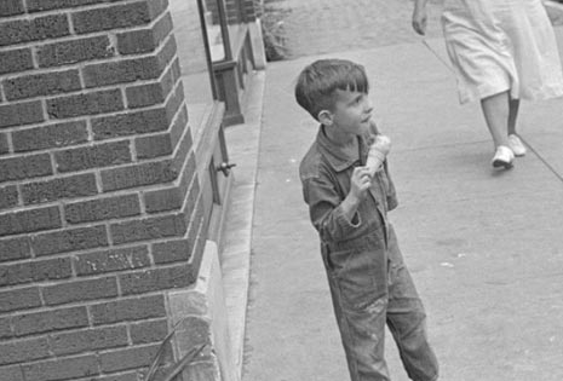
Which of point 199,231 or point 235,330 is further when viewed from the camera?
point 235,330

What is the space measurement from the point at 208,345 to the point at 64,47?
102 cm

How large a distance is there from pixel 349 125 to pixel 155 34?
681 mm

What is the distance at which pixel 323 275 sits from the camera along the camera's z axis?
6.00 meters

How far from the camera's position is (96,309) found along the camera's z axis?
12.9 ft

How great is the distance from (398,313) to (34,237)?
3.80 feet

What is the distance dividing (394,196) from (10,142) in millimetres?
1218

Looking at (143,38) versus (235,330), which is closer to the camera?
(143,38)

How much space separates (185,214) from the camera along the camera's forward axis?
3.98 m

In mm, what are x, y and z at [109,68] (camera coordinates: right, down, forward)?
(-520, -370, 3827)

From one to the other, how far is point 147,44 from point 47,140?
1.39 ft

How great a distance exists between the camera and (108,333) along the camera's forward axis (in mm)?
3956

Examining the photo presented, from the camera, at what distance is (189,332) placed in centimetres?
396

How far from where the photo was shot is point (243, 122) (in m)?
10.2

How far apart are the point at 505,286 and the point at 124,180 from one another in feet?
7.18

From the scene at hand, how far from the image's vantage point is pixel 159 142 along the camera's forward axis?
12.7ft

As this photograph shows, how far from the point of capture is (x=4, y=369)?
3.97 metres

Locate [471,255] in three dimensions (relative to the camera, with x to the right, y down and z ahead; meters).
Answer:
(0.91, 0.31, 6.00)

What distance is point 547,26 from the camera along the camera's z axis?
7724 millimetres

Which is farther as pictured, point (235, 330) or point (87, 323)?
point (235, 330)

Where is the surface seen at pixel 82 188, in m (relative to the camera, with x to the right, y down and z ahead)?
(-0.61, -0.01, 3.88)
